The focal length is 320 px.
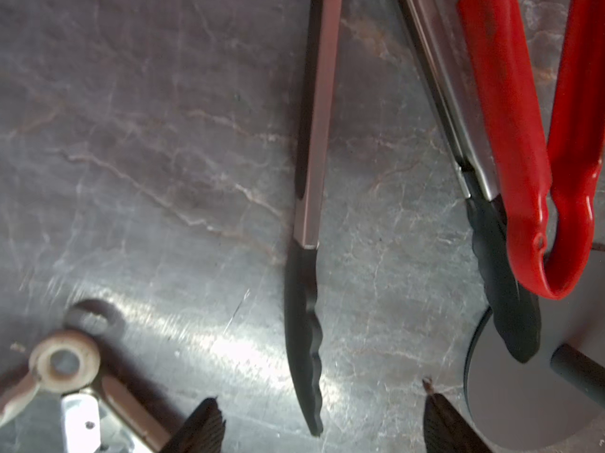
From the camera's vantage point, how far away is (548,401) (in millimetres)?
204

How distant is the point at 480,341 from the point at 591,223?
0.090 meters

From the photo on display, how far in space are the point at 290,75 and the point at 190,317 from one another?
0.372 ft

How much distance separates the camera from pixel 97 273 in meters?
0.144

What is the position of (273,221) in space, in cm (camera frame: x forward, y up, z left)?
(15.0, 0.2, 1.3)

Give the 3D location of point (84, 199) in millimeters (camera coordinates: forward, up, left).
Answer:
(136, 10, 88)

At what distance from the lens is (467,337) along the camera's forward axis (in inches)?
7.31

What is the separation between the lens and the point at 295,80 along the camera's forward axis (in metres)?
0.138

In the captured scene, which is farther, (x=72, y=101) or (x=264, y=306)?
(x=264, y=306)

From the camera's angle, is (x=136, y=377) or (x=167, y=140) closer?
(x=167, y=140)

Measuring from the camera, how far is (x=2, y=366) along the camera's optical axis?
0.146 m

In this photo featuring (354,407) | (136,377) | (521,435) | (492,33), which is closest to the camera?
(492,33)

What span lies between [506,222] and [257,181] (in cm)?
11.7

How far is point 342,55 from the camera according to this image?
5.45 inches

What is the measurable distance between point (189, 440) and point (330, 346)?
0.104m

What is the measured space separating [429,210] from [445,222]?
0.041 ft

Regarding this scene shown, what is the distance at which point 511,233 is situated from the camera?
13.1 cm

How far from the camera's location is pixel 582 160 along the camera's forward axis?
12.1 centimetres

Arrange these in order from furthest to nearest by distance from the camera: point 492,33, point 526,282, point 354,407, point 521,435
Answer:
point 521,435
point 354,407
point 526,282
point 492,33

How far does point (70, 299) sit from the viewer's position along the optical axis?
0.473 feet

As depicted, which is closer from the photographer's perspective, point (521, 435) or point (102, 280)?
point (102, 280)

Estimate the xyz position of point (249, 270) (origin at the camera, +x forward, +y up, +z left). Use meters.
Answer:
(0.154, -0.020, 0.025)
